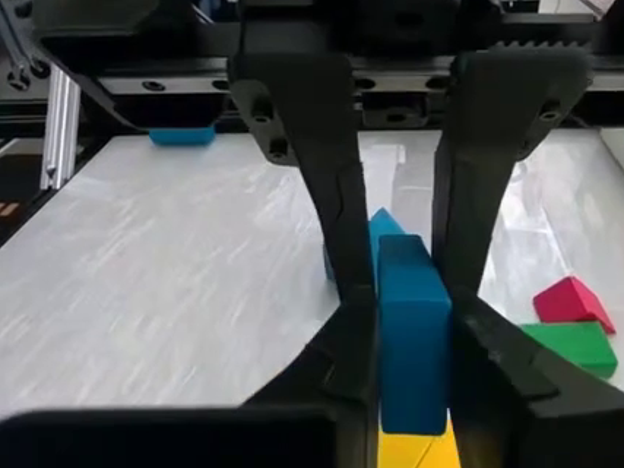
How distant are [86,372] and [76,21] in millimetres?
239

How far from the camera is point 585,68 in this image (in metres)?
0.10

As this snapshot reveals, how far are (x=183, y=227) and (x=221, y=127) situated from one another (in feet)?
0.56

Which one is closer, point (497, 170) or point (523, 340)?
point (523, 340)

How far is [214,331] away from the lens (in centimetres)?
30.9

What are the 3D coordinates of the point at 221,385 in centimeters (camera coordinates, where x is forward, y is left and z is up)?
(27.6, 5.0, -8.6)

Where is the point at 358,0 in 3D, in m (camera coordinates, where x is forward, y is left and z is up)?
(0.114, -0.012, 0.057)

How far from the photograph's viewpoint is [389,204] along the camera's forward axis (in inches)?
15.49

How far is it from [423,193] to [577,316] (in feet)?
0.56

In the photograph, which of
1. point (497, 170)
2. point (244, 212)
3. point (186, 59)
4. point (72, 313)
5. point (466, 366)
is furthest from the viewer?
point (244, 212)

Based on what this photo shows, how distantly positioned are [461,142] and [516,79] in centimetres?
1.8

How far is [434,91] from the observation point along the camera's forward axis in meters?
0.13

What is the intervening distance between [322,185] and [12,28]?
3559 millimetres

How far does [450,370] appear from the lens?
0.09 metres

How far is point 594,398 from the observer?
0.06 meters

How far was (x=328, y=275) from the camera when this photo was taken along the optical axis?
0.33 m

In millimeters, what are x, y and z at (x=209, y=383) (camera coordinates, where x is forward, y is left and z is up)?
(277, 57, -85)

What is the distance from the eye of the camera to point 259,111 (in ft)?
0.41

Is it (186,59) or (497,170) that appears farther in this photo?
(186,59)

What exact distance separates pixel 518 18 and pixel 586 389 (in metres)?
0.10

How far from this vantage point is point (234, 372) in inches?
11.05

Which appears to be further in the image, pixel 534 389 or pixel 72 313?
pixel 72 313

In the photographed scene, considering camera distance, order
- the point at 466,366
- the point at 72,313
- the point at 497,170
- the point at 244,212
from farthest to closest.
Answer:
the point at 244,212 > the point at 72,313 > the point at 497,170 > the point at 466,366
